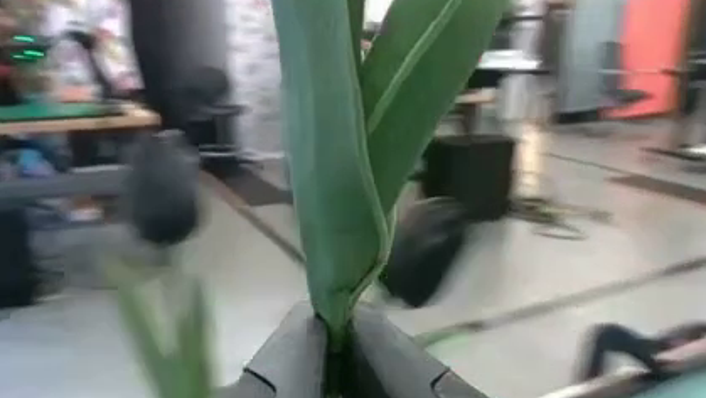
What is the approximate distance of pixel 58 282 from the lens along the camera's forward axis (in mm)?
2755

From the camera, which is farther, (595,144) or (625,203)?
(595,144)

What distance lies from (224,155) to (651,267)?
339.1 cm

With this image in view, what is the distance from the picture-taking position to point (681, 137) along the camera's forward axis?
5.55 meters

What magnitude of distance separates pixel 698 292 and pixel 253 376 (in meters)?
3.40

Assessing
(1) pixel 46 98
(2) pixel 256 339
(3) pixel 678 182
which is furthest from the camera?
(3) pixel 678 182

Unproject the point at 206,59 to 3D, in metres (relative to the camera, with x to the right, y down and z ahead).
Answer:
(-1.245, -1.170, 4.570)

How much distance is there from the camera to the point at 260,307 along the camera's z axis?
260.3 centimetres

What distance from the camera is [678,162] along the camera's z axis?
5622 mm

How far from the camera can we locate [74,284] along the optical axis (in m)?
2.75

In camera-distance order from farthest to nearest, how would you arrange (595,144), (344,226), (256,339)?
(595,144) → (256,339) → (344,226)

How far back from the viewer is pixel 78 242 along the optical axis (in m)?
3.13

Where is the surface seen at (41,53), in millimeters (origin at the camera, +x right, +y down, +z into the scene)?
(-1781, -838, 2967)

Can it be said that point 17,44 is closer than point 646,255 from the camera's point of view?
Yes

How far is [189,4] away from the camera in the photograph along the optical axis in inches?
172.23

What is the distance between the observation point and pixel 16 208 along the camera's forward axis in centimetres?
241.0

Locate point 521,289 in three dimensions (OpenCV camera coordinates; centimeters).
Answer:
(86.0, 47.3, 293.1)

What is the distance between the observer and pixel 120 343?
222.9cm

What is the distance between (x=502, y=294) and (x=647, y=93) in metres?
3.85

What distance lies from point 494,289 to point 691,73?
3744mm

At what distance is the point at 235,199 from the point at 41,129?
1937 millimetres

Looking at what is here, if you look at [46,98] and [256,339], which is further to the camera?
[46,98]

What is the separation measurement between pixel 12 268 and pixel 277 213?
190.4 cm
